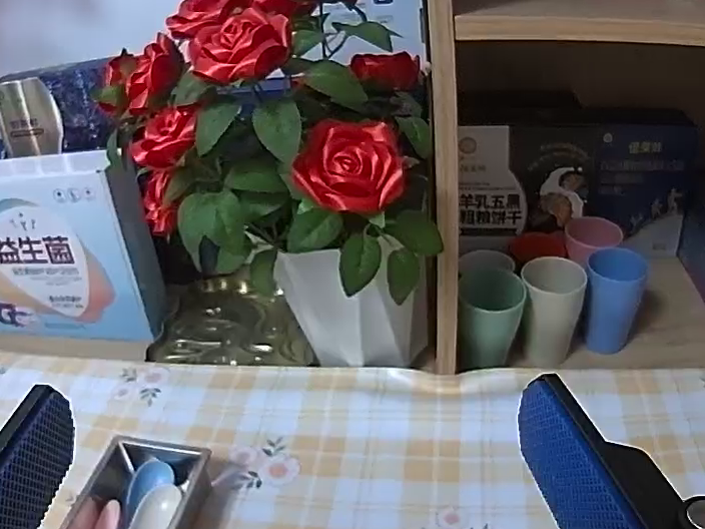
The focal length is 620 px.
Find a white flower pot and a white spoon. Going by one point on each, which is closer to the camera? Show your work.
White flower pot: at (347, 332), depth: about 60.1 cm
White spoon: at (152, 517), depth: about 45.5 cm
Compare the depths: 45.5 < 60.1
Answer: white spoon
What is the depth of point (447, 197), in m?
0.495
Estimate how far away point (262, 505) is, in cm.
49.2
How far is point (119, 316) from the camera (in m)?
0.760
